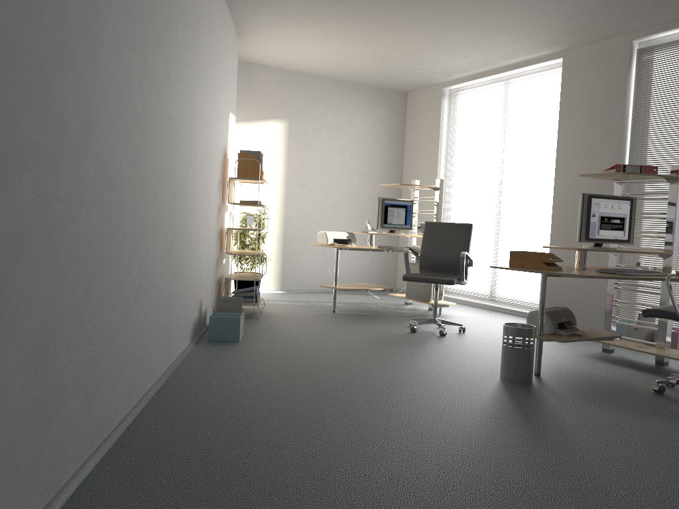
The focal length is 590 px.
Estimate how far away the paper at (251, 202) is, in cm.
617.1
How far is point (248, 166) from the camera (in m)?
5.934
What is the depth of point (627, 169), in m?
4.598
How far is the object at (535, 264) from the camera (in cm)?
421.1
